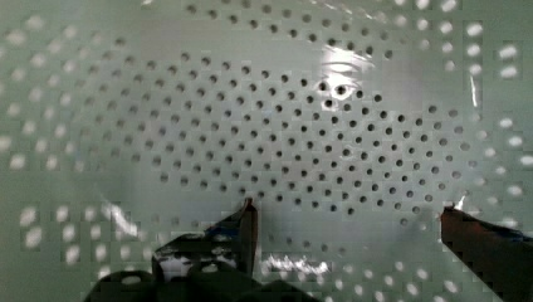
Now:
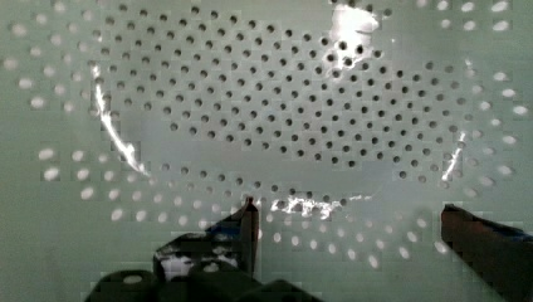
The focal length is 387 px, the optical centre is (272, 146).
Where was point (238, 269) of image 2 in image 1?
on the gripper
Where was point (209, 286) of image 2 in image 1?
on the gripper
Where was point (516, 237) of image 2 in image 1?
on the gripper
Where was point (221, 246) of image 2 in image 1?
on the gripper
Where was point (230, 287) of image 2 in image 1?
on the gripper
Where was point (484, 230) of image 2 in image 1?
on the gripper
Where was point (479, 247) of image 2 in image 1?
on the gripper
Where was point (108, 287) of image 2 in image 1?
on the gripper
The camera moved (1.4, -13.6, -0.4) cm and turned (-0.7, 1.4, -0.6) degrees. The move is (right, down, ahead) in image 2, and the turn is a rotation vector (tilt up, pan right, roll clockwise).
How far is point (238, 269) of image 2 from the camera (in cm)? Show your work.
Match in image 1: it moves with the camera, so can't triangulate
Depth ~ 10.3 cm
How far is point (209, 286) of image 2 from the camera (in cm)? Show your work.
Match in image 1: it moves with the camera, so can't triangulate
Depth ~ 9.6 cm
